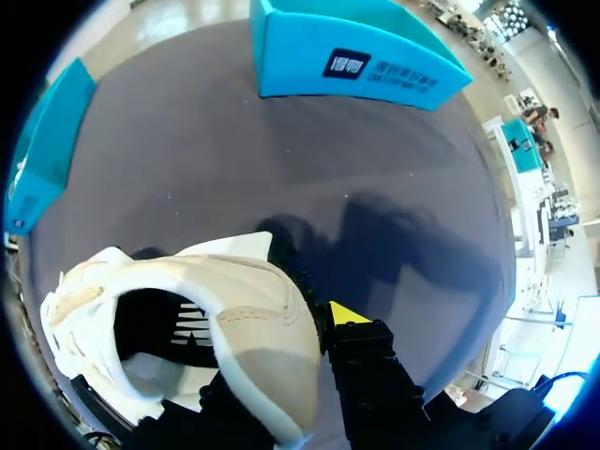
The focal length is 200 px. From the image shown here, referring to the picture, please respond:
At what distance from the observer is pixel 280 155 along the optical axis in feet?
0.750

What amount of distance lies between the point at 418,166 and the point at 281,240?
0.251 m

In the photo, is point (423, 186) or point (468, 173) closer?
point (423, 186)

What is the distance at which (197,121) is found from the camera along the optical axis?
0.670 feet

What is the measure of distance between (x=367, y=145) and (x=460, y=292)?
0.322 metres

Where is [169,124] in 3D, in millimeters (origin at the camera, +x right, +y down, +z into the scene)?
(-203, -150, 193)

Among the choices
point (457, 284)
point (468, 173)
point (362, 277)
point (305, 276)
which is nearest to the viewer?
point (305, 276)

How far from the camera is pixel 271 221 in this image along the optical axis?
21.9cm

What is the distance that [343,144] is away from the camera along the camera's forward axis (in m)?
0.252

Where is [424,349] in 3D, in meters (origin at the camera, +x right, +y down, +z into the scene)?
(0.194, 0.208, 0.258)

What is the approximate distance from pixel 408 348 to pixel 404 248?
6.51 inches

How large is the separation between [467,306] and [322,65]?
0.494 m

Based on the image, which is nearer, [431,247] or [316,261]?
[316,261]

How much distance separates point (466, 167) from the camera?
1.080 feet

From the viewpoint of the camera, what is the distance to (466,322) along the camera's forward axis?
294 mm

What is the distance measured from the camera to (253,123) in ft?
0.733

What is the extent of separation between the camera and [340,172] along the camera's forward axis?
246 mm

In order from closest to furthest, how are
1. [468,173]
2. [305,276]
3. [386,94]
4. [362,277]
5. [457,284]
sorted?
[305,276] < [362,277] < [386,94] < [457,284] < [468,173]

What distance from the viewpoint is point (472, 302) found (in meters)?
0.302

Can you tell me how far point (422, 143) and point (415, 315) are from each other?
29.5 centimetres

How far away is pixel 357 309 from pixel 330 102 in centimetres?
29.9

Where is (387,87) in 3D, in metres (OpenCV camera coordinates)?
(0.122, -0.233, 0.243)
